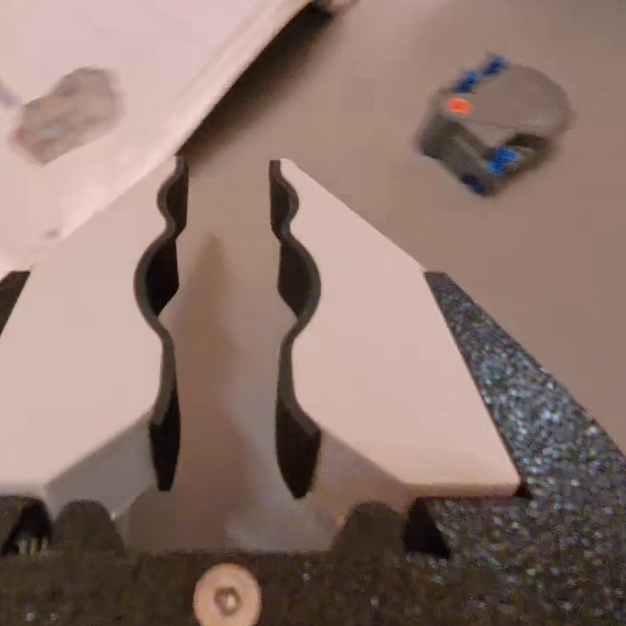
I need to know if the small grey lego assembly located at x=494, y=128 is closer than 0.4 m to the camera.
A. Yes
B. No
-> A
Find the distance between point x=35, y=499 and the camera.
A. 0.093 m
B. 0.063 m
-> B
Tell me how far it is between the open instruction booklet located at x=100, y=7 and the small grey lego assembly located at x=494, y=128.
A. 0.146 m
B. 0.082 m
-> A
What's the additional depth of point x=551, y=210 compared with point x=77, y=328?
A. 0.070 m
B. 0.295 m
C. 0.143 m
-> C
Checking: how far is the open instruction booklet located at x=100, y=7 from my camera right now?
A. 0.106 m
B. 0.168 m
-> B
checking depth order, point x=591, y=356 or point x=48, y=323 nearer the camera?
A. point x=591, y=356
B. point x=48, y=323
-> B
the depth at point x=204, y=83?
A. 0.171 m
B. 0.364 m
C. 0.776 m
D. 0.080 m
-> A
Depth to point x=501, y=408, please.
A. 0.381 m
B. 0.080 m
C. 0.831 m
D. 0.175 m
-> B
